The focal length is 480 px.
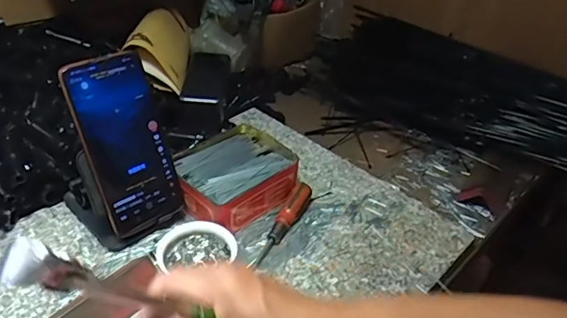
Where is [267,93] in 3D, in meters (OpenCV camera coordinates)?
(-0.026, -0.110, 0.793)

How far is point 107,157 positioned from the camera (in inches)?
17.67

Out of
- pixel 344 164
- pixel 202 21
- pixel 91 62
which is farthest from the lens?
pixel 202 21

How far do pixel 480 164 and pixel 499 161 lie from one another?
0.043 meters

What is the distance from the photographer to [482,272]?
1.352 metres

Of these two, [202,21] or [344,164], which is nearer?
[344,164]

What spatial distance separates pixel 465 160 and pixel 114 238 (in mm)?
476

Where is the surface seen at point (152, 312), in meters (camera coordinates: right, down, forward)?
(-0.080, 0.093, 0.290)

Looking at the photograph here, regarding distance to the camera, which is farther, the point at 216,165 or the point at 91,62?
the point at 216,165

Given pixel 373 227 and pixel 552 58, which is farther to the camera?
pixel 552 58

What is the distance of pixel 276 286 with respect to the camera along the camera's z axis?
0.999ft

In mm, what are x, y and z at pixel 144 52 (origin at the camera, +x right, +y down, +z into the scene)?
(-178, -136, 610)

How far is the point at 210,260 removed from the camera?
46.1cm

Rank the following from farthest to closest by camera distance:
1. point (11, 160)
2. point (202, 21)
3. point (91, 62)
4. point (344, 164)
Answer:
point (202, 21), point (344, 164), point (11, 160), point (91, 62)

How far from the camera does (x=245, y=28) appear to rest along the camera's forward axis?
2.504ft

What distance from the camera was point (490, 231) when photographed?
58.4 cm

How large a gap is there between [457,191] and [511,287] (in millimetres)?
917

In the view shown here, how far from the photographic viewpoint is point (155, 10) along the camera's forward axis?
731 millimetres

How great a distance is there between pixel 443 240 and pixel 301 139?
23.5 cm

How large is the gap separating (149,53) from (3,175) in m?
0.224

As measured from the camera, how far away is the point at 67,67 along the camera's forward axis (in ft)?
1.385

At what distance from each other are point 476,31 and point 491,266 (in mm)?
733

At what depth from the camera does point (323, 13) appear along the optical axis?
3.065 feet
